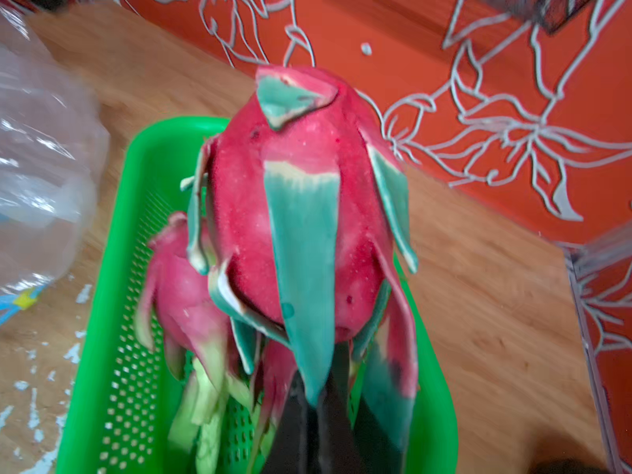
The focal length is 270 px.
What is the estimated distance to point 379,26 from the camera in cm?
46.3

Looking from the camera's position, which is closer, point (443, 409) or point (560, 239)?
point (443, 409)

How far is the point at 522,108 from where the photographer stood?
1.477 feet

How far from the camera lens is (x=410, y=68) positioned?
0.483m

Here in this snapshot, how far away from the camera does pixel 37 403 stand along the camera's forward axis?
0.745ft

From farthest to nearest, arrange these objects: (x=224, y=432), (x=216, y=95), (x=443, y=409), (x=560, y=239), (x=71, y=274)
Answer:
(x=560, y=239) → (x=216, y=95) → (x=71, y=274) → (x=224, y=432) → (x=443, y=409)

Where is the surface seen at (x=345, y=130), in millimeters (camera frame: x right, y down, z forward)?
(10, -34, 91)

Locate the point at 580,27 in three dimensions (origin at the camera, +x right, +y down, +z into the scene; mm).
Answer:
(360, -266, 357)

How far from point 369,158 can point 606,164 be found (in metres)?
0.606

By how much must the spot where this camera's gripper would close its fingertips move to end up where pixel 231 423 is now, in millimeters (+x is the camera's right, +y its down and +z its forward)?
(-77, 110, 149)

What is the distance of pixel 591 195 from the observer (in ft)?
1.625

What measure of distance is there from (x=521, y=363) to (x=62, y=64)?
84.7cm

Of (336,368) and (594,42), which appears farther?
(594,42)

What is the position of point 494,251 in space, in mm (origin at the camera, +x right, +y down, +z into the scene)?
(327, 25, 489)

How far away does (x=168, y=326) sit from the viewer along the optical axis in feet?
0.716

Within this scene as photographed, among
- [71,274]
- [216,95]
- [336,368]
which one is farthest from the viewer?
[216,95]

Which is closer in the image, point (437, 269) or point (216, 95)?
point (437, 269)

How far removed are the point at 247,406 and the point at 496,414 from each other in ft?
0.994

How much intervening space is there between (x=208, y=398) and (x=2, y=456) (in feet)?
0.527

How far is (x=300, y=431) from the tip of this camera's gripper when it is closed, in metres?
0.029

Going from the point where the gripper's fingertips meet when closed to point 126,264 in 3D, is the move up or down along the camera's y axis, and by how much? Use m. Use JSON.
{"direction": "up", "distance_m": 0.028}

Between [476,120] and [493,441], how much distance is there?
0.469 metres

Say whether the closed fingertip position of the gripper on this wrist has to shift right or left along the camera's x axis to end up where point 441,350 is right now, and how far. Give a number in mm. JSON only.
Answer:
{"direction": "right", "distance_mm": 166}

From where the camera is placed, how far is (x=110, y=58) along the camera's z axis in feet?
1.582

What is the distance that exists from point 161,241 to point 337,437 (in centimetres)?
22.4

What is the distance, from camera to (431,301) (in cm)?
39.0

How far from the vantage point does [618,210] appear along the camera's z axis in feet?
1.617
